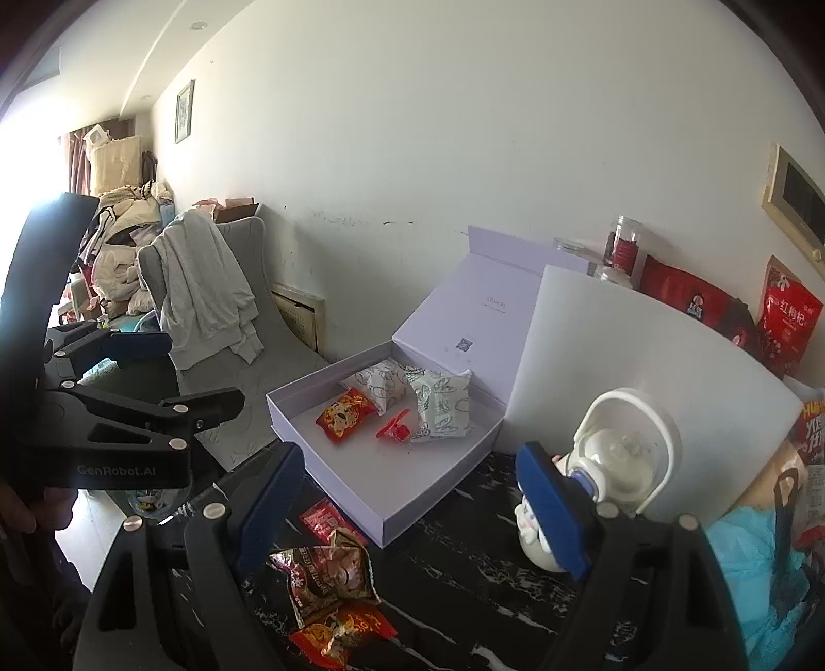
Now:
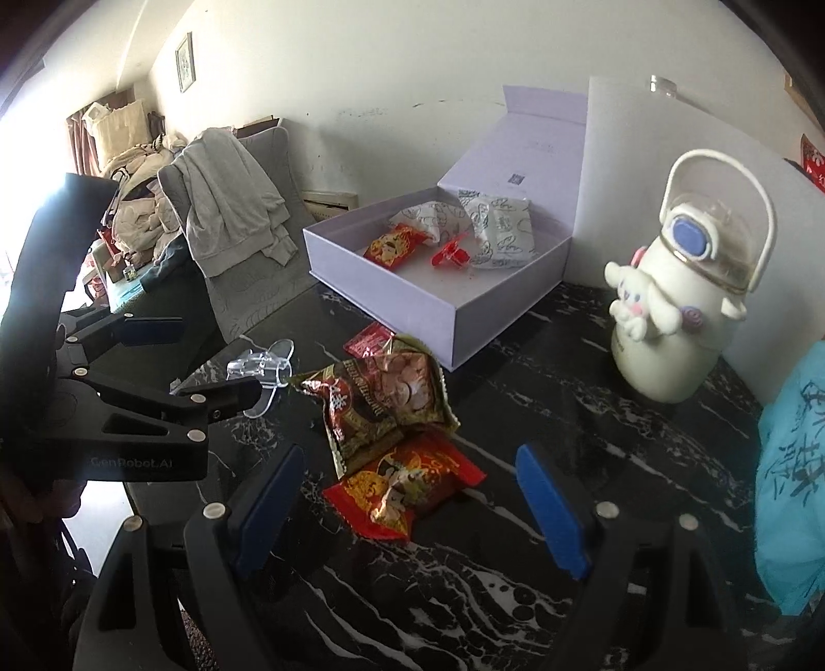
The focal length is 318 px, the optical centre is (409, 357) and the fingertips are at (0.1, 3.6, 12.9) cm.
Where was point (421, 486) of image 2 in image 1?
[353, 638]
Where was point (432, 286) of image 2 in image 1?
[374, 460]
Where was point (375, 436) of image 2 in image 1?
[322, 606]
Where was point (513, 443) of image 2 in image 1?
[422, 605]
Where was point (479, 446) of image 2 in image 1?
[397, 606]
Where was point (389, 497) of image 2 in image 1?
[332, 644]
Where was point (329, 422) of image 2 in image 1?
[291, 592]
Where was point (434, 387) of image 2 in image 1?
[365, 574]
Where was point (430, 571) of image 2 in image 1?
out of view
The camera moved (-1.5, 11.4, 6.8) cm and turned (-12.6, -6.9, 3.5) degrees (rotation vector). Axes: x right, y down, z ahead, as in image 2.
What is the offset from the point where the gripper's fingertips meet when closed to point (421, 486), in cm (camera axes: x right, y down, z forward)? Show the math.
Same point in image 1: (353, 638)
Lens distortion: too large to triangulate
Depth: about 15.6 cm
Right of the camera: about 0.6 cm
Down from the camera: about 6.7 cm
Offset = (right, down, depth) - fingertips = (0.6, 6.7, 15.6) - (0.1, 3.6, 12.9) = (0.5, 3.1, 2.7) cm
If I closed now, would that point be between the fingertips? no
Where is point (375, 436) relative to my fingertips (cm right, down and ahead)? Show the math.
Same point in image 1: (322, 606)
Lens distortion: too large to triangulate
Depth: about 17.3 cm
Right of the camera = (x - centre x) * depth / focal length = (375 - 409) * 17.3 / 318 = -1.8 cm
Down from the camera = (y - centre y) * depth / focal length = (436 - 357) * 17.3 / 318 = 4.3 cm
Offset = (right, down, depth) - fingertips = (-1.8, 4.3, 17.3) - (0.1, 3.6, 12.9) = (-1.9, 0.7, 4.4) cm
If I closed now, would that point be between the fingertips? no
